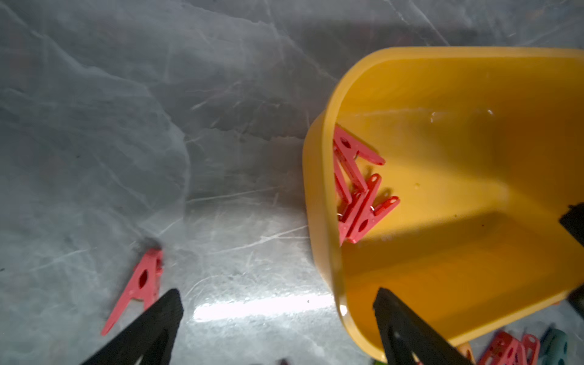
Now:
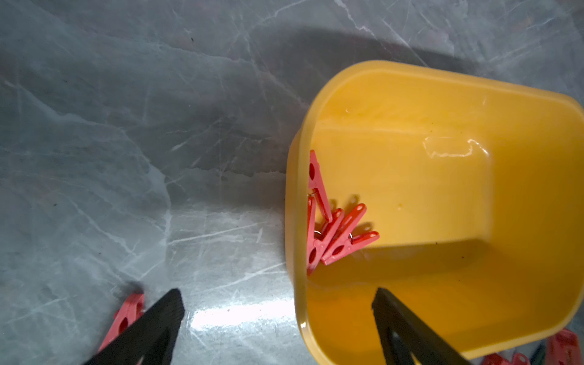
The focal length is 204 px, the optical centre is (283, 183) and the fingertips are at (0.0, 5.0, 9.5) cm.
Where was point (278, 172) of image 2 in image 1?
[295, 137]
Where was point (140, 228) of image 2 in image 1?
[159, 185]
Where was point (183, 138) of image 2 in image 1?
[203, 97]
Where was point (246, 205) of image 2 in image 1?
[263, 169]
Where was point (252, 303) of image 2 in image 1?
[267, 267]
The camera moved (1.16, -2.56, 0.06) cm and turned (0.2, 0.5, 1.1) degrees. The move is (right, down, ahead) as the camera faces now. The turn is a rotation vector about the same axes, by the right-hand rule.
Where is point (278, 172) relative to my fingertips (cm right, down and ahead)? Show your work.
In image 1: (295, 137)
Lens distortion: small
With the camera's turn undone = (295, 137) rotated by (-0.2, -0.5, -1.1) degrees = (292, 138)
Parallax in y = 138 - 172 = -34 px
Pixels from centre = 138 - 183 = -45 px
Depth = (focal length × move down - pixels from centre × move ahead) / parallax = (204 × (-2.56) - (-45) × 0.06) / (-34) = (-522.24 - (-2.7)) / (-34) = -519.54 / (-34) = 15.3 cm
Right of the camera = (x - centre x) × depth / focal length = (278 - 283) × 15.3 / 204 = -0.4 cm
Down from the camera = (y - centre y) × depth / focal length = (172 - 183) × 15.3 / 204 = -0.8 cm
Offset = (right, down, depth) - fingertips = (-0.4, -0.8, 15.3) - (0.0, 5.0, 9.5) = (-0.4, -5.8, 5.8) cm
Between the fingers? no
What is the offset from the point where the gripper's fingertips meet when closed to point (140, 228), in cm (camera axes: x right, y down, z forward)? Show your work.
In image 1: (159, 185)
Lens distortion: small
With the camera's turn undone = (159, 185) rotated by (-0.2, -0.5, -1.1) degrees = (157, 188)
Parallax in y = 188 - 228 = -40 px
Pixels from centre = 188 - 183 = 5 px
Depth = (focal length × move down - pixels from centre × move ahead) / parallax = (204 × (-2.56) - 5 × 0.06) / (-40) = (-522.24 - 0.3) / (-40) = -522.54 / (-40) = 13.1 cm
Right of the camera ≈ -9.2 cm
Down from the camera ≈ 2.7 cm
Offset = (right, down, depth) - fingertips = (-9.2, 2.7, 13.1) - (0.0, 5.0, 9.5) = (-9.2, -2.3, 3.6) cm
Between the fingers? no
